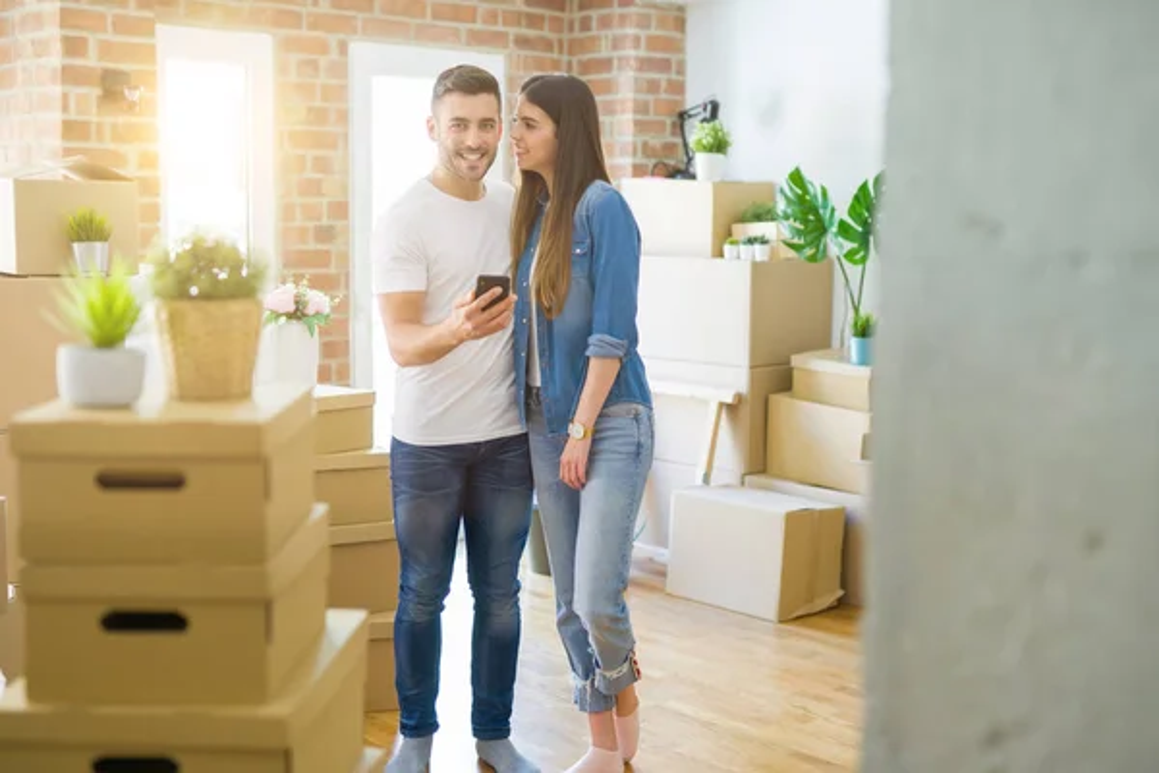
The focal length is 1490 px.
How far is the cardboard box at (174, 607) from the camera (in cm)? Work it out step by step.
Edge pixels: (25, 659), (326, 595)
Real size ≈ 39.1 cm
Size in the image = √((326 − 25)² + (659 − 595)²) = 308 px
Distance = focal length × real size ÷ size in the image = 1490 × 39.1 ÷ 308 = 189.2 cm
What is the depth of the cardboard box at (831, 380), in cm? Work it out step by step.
Edge pixels: (791, 366), (869, 382)
Real size ≈ 27.2 cm
Size in the image = √((869 − 791)² + (382 − 366)²) = 80 px
Distance = focal length × real size ÷ size in the image = 1490 × 27.2 ÷ 80 = 506.6 cm
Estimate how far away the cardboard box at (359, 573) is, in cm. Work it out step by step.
Edge pixels: (370, 523), (370, 612)
Real size ≈ 21.8 cm
Size in the image = 612 − 523 = 89 px
Distance = focal length × real size ÷ size in the image = 1490 × 21.8 ÷ 89 = 365.0 cm
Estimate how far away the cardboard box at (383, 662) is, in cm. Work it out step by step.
Edge pixels: (378, 613), (382, 712)
Real size ≈ 24.3 cm
Size in the image = √((382 − 378)² + (712 − 613)²) = 99 px
Distance = focal length × real size ÷ size in the image = 1490 × 24.3 ÷ 99 = 365.7 cm
